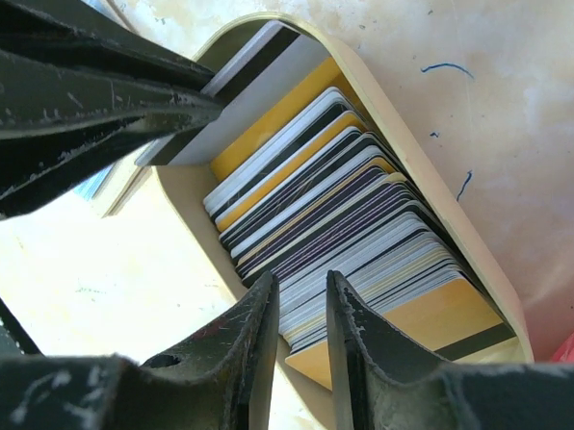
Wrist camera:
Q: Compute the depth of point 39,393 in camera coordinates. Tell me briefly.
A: 33 millimetres.
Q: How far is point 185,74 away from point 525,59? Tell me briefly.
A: 129 millimetres
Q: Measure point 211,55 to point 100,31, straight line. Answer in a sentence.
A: My estimate is 58 millimetres.
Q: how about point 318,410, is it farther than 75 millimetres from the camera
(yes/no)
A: Yes.
